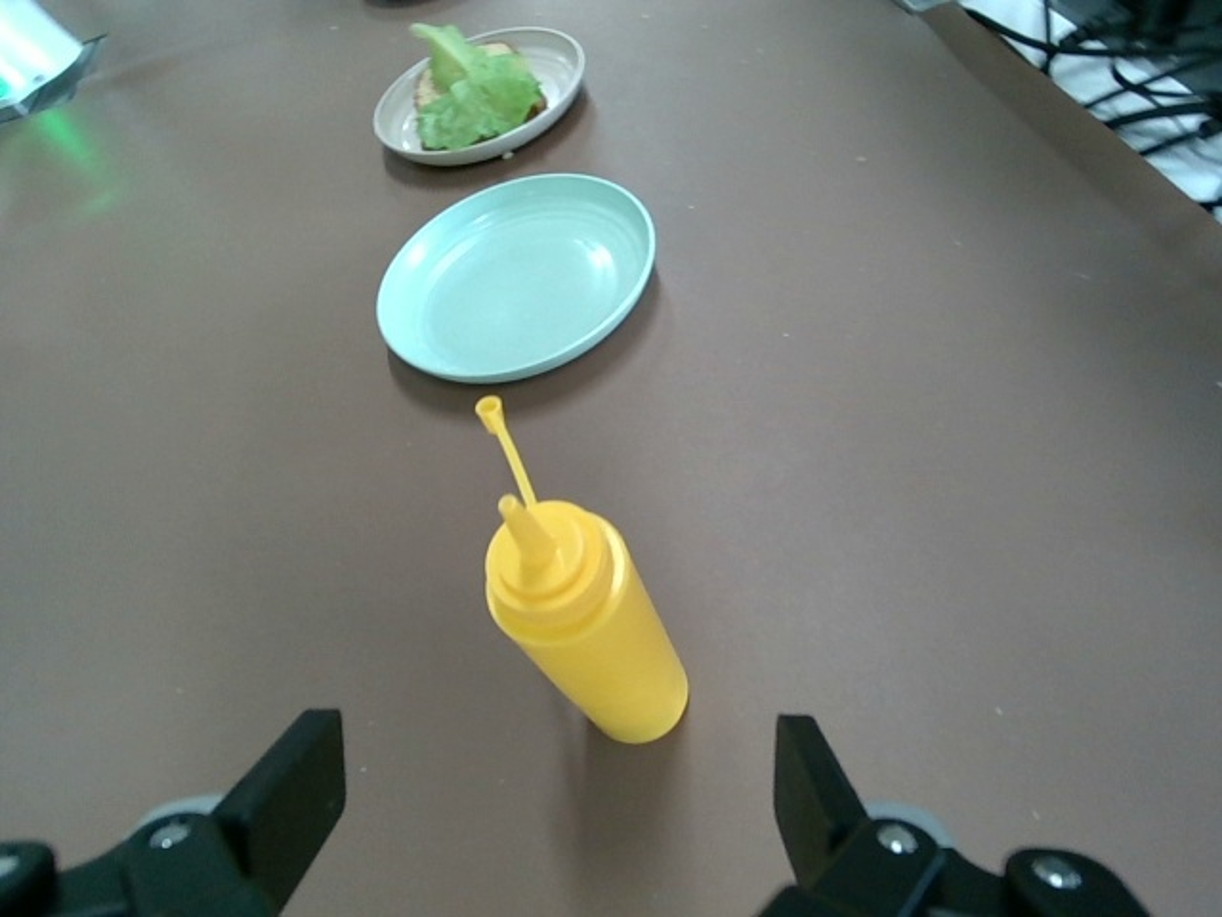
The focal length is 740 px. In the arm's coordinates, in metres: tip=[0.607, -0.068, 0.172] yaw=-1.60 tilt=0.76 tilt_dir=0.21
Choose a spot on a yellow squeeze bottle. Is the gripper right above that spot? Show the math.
Yellow squeeze bottle: pixel (566, 591)
Where the gripper would land: (686, 846)
Offset right in the picture: about -0.010 m
Offset up in the picture: about 0.050 m
Picture right, in the arm's axes = (cos(yaw), sin(yaw)) = (cos(-1.60), sin(-1.60)) = (-0.029, -1.000)
Picture up, in the arm's axes = (-sin(yaw), cos(yaw)) = (1.000, -0.029)
Move = offset right * picture right + offset up * picture up = -0.010 * (-0.029, -1.000) + 0.050 * (1.000, -0.029) = (0.050, 0.009) m
Target = tip + move = (0.607, -0.068) + (0.050, 0.009) = (0.657, -0.059) m
Distance to move = sqrt(0.050^2 + 0.009^2) = 0.051 m
Lined up (within 0.02 m)? 0.051 >= 0.02, so no
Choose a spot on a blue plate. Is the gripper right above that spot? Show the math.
Blue plate: pixel (531, 268)
Where the gripper would land: (686, 846)
Offset right in the picture: about -0.083 m
Offset up in the picture: about 0.377 m
Picture right, in the arm's axes = (cos(yaw), sin(yaw)) = (cos(-1.60), sin(-1.60)) = (-0.029, -1.000)
Picture up, in the arm's axes = (-sin(yaw), cos(yaw)) = (1.000, -0.029)
Move = offset right * picture right + offset up * picture up = -0.083 * (-0.029, -1.000) + 0.377 * (1.000, -0.029) = (0.379, 0.072) m
Target = tip + move = (0.607, -0.068) + (0.379, 0.072) = (0.986, 0.004) m
Distance to move = sqrt(0.379^2 + 0.072^2) = 0.386 m
Lined up (within 0.02 m)? 0.386 >= 0.02, so no
